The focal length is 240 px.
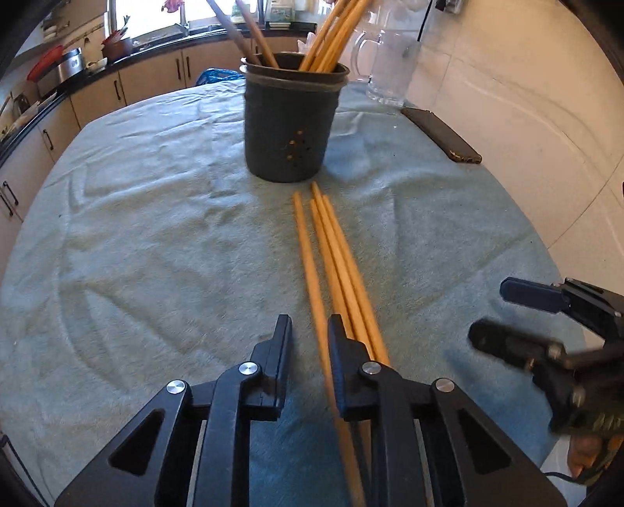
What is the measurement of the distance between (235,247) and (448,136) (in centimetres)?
37.6

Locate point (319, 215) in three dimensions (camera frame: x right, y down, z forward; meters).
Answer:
(0.007, -0.034, 0.181)

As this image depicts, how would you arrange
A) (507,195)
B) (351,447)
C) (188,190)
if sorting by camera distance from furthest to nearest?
1. (507,195)
2. (188,190)
3. (351,447)

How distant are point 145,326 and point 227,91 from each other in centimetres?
39.6

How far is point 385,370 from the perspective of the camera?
7.6cm

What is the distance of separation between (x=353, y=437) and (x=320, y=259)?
11.4cm

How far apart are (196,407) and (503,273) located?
0.842 ft

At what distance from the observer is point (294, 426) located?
0.104 meters

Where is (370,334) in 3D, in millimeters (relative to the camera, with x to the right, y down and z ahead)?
(35, 43, 133)

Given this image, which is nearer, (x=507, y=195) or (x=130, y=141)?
(x=130, y=141)

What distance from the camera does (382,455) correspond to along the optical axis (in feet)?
0.143

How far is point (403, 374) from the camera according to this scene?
12.5cm

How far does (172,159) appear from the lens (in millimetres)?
207

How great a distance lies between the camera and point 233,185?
19.2 cm

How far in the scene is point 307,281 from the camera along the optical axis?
0.150 m

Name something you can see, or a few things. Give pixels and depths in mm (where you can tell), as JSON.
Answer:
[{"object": "cloth-covered table", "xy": [155, 233], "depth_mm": 156}, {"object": "dark phone", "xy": [440, 134], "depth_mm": 311}, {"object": "dark round holder", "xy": [288, 129], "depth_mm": 157}, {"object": "clear glass mug", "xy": [390, 74]}]

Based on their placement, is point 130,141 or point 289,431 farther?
point 130,141

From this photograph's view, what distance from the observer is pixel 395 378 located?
2.80 inches
